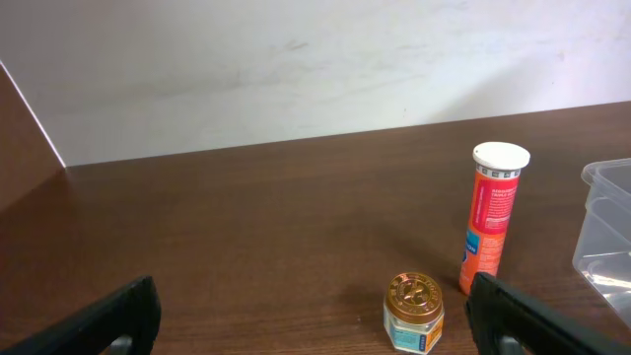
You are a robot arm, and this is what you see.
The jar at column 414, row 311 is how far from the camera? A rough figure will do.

The camera sees the jar at column 414, row 311 at a depth of 22 centimeters.

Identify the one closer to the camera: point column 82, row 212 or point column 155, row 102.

Point column 82, row 212 and point column 155, row 102 differ in depth, and the closer of them is point column 82, row 212.

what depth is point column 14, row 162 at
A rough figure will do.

The range from the camera to point column 14, row 162 is 58 centimeters.

